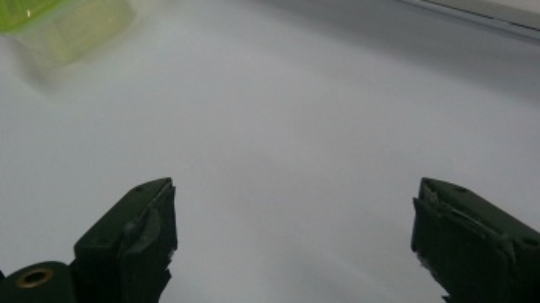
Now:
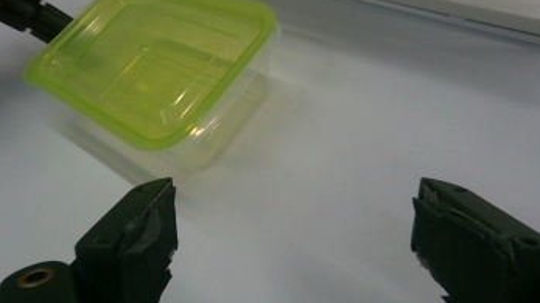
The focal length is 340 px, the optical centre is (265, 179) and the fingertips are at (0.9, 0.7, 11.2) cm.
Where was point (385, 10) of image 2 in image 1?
[420, 9]
